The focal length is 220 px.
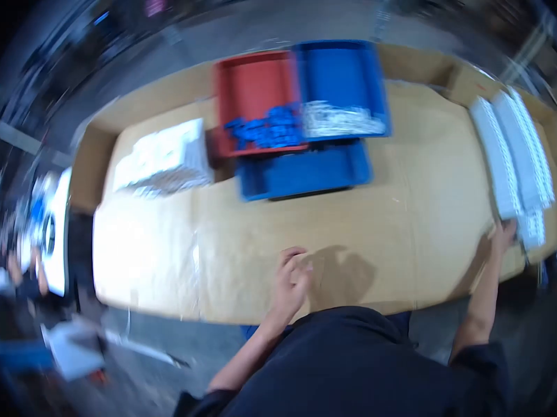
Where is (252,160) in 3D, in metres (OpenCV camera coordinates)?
(-0.075, -0.136, 0.600)

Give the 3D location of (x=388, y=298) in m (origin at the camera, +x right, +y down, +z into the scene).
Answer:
(0.278, 0.229, 0.463)

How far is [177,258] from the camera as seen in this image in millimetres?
598

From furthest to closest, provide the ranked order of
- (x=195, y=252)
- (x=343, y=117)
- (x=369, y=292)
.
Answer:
(x=195, y=252) → (x=343, y=117) → (x=369, y=292)

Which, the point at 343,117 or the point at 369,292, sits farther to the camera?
the point at 343,117

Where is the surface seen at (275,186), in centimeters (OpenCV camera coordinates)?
(-0.8, -6.0, 58.6)

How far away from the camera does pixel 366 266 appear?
1.637 ft

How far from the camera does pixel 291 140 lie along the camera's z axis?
56.7cm

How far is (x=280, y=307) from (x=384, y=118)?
545mm

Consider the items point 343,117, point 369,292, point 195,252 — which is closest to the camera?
point 369,292

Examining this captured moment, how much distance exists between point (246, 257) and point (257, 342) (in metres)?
0.236

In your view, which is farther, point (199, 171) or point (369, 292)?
point (199, 171)

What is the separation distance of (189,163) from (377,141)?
0.528 m

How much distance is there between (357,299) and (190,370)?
1435 millimetres

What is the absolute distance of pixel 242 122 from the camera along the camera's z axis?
56.2 cm

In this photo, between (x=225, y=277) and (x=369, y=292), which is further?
(x=225, y=277)

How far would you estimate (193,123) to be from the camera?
22.42 inches

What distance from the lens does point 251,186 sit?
0.596 m

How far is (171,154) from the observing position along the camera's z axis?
483 millimetres

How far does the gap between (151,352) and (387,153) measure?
77.14 inches

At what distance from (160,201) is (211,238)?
241 millimetres

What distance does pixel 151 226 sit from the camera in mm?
645

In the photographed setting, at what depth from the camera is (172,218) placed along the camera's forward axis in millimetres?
631
